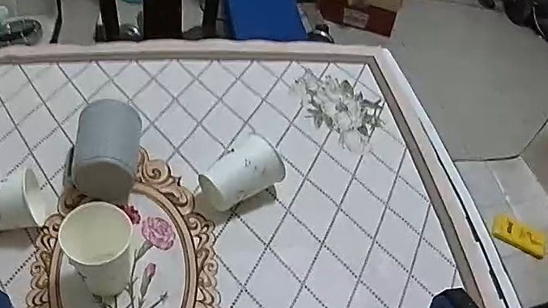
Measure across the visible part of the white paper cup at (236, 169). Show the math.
Physical span ≈ 6.1 cm
Endpoints: (227, 152), (252, 196)
Span in the image = √((252 − 227)² + (196 − 152)²) = 51 px
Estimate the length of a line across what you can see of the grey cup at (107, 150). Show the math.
Physical span ≈ 7.9 cm
Endpoints: (75, 143), (137, 157)
Span in the image = √((137 − 75)² + (157 − 143)²) = 64 px
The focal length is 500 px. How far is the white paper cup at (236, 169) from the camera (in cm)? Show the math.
Depth = focal length × physical span / span in the image = 500 × 6.1 / 51 = 59.8 cm
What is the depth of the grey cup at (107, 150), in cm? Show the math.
Depth = focal length × physical span / span in the image = 500 × 7.9 / 64 = 61.7 cm
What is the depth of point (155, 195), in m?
0.639
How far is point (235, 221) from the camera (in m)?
0.615
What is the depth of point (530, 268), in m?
0.924
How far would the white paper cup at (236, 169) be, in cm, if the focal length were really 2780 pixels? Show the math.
Depth = focal length × physical span / span in the image = 2780 × 6.1 / 51 = 332.5 cm
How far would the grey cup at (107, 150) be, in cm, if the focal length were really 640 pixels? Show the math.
Depth = focal length × physical span / span in the image = 640 × 7.9 / 64 = 79.0 cm
